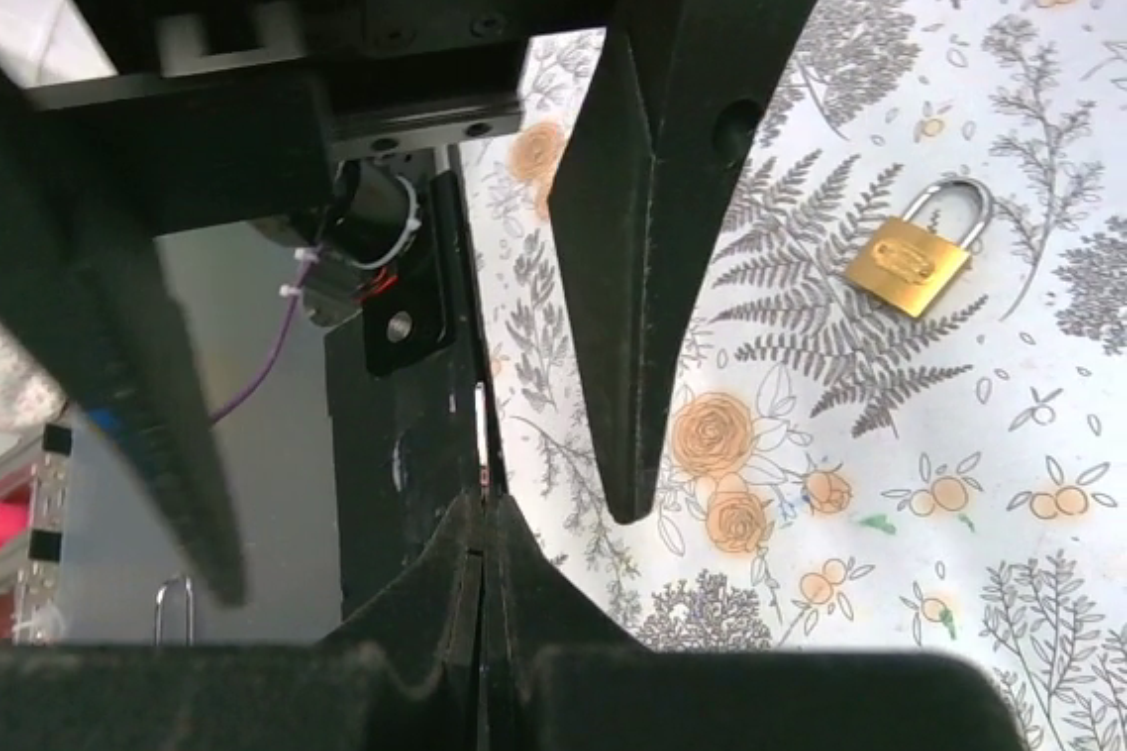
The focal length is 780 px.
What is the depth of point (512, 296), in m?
0.45
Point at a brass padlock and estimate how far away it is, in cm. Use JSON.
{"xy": [910, 262], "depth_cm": 30.6}
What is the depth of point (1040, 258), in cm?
28.9
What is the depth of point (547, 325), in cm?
42.7
